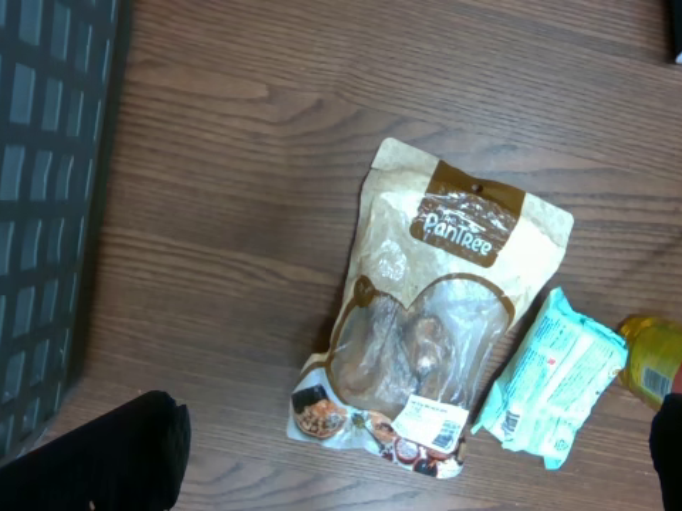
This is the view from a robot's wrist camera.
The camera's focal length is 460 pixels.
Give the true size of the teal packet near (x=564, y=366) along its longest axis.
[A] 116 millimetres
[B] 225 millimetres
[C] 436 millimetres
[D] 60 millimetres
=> A
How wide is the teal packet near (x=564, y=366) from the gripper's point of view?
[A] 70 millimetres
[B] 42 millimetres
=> A
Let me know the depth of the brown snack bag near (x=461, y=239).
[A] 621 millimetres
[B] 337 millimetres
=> B
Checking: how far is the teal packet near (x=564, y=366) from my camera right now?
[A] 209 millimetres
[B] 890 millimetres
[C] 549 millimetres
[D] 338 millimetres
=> D
